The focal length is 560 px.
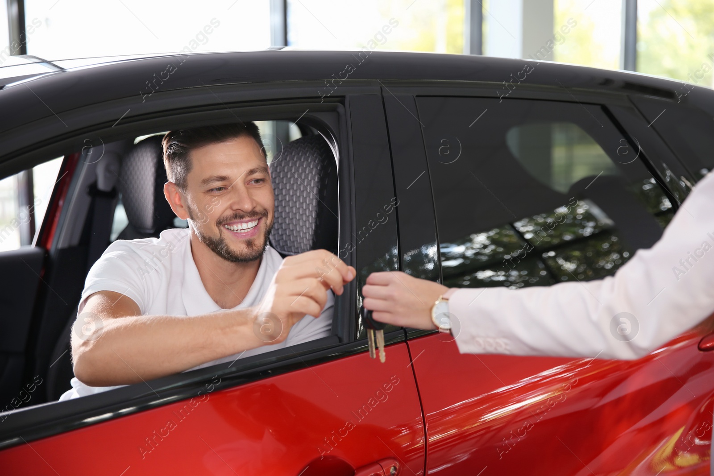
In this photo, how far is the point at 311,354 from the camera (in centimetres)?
98

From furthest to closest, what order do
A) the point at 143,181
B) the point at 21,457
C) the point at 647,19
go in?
the point at 647,19 → the point at 143,181 → the point at 21,457

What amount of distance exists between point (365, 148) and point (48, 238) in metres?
1.26

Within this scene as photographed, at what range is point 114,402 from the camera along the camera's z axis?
2.75 ft

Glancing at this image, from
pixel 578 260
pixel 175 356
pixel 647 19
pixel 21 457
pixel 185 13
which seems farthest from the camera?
pixel 647 19

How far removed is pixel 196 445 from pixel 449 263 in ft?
1.87

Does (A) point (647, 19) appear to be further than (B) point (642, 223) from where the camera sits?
Yes

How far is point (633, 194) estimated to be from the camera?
139 cm

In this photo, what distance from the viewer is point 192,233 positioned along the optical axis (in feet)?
4.66

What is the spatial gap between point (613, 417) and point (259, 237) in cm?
87

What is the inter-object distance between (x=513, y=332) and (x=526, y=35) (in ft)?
15.7

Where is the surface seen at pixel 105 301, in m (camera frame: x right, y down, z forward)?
(-0.53, 0.13, 1.17)

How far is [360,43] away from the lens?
4.56m

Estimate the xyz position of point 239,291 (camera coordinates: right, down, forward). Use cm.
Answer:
(-29, 13, 138)

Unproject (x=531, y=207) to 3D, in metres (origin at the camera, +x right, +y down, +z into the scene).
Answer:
(0.39, -0.07, 1.25)

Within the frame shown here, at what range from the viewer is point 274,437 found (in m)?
0.89

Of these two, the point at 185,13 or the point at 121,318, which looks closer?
the point at 121,318

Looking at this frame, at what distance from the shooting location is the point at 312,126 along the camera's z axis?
1085 mm

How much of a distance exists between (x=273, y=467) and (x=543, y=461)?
559 mm

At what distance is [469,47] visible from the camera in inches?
215

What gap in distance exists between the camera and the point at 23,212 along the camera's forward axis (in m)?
2.79

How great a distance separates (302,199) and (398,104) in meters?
0.33
